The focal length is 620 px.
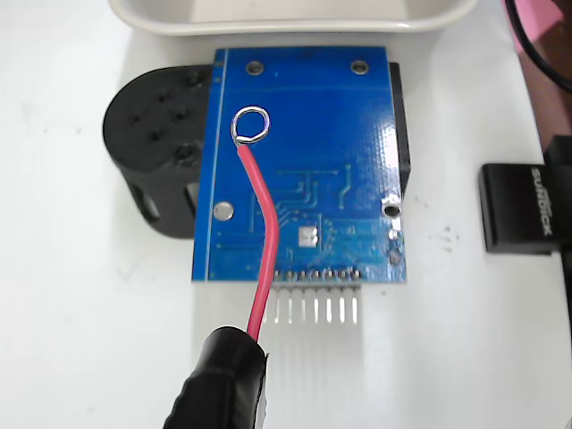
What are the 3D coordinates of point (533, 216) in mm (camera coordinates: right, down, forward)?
(127, 0, 319)

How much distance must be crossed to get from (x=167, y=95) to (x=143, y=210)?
0.070 metres

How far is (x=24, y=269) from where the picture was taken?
340mm

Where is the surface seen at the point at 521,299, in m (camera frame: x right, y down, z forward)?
(0.118, 0.045, 0.313)

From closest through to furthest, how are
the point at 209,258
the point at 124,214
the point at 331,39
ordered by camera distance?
1. the point at 209,258
2. the point at 331,39
3. the point at 124,214

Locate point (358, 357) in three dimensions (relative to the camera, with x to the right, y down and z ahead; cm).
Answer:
(2.8, 7.1, 30.6)

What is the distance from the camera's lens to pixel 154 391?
0.304 metres

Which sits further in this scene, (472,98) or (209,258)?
(472,98)

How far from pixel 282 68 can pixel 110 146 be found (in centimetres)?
9.2

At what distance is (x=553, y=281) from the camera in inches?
12.42

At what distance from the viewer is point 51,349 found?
316mm

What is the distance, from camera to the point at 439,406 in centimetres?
29.1

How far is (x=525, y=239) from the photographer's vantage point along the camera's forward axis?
31.3cm

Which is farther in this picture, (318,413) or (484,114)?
(484,114)

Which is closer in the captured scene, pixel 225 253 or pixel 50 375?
pixel 225 253

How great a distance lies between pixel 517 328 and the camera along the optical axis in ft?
1.003

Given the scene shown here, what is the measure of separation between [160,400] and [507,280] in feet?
0.644

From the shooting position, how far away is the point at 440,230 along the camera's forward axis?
0.334m

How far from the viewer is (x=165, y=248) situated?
34.1 cm

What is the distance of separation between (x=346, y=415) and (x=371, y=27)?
0.617 ft

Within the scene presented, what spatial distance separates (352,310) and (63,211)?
0.608ft

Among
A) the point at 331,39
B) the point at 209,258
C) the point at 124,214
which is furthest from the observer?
the point at 124,214

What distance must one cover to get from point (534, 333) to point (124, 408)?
0.222 metres
